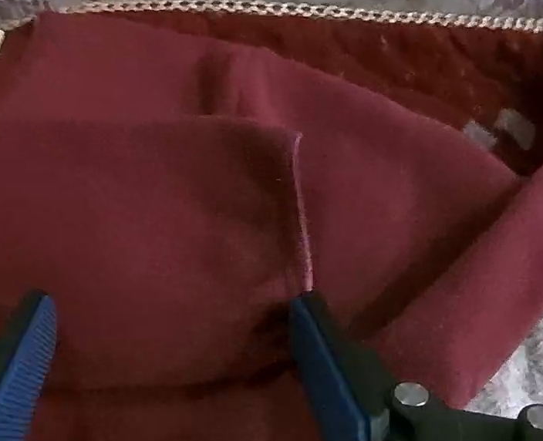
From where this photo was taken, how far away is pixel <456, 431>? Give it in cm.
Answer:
7.4 centimetres.
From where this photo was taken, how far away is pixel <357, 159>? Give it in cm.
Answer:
16.2 centimetres.
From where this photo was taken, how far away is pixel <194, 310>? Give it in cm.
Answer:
12.1 centimetres.
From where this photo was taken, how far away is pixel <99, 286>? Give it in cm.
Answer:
11.9 centimetres.
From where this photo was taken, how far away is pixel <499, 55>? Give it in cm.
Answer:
23.9 centimetres.
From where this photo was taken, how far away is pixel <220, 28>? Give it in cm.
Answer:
22.8 centimetres.
